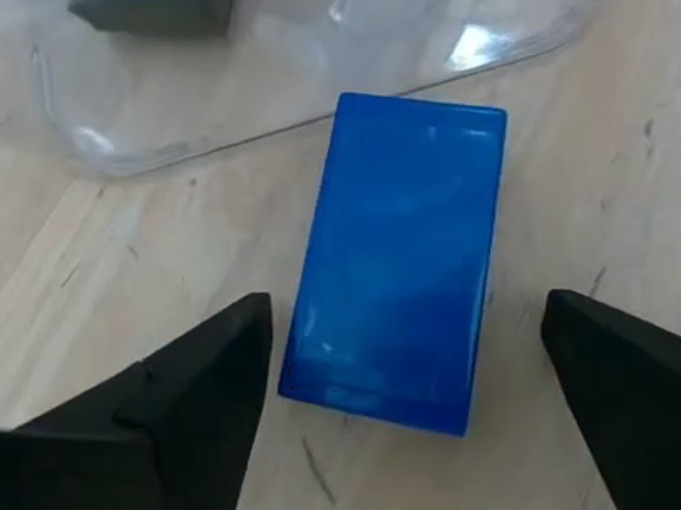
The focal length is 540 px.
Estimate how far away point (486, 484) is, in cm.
10.6
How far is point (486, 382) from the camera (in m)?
0.11
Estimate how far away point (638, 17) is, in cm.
12.7
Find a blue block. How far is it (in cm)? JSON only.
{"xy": [395, 258], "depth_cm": 10.3}
